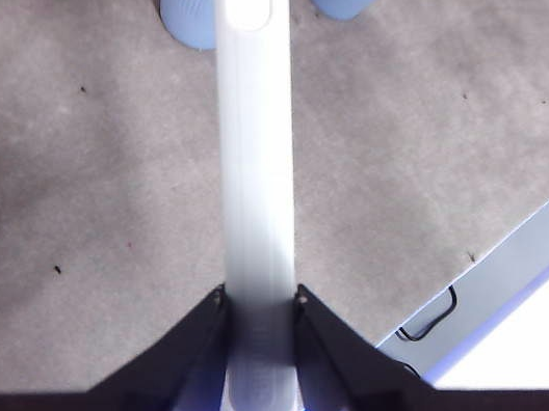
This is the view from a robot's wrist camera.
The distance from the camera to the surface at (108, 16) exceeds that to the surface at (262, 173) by 8.8 inches.
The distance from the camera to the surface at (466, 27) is 19.8 inches.
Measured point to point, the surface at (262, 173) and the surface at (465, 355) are 12.7 inches apart.
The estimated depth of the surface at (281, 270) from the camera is 4.6 inches.
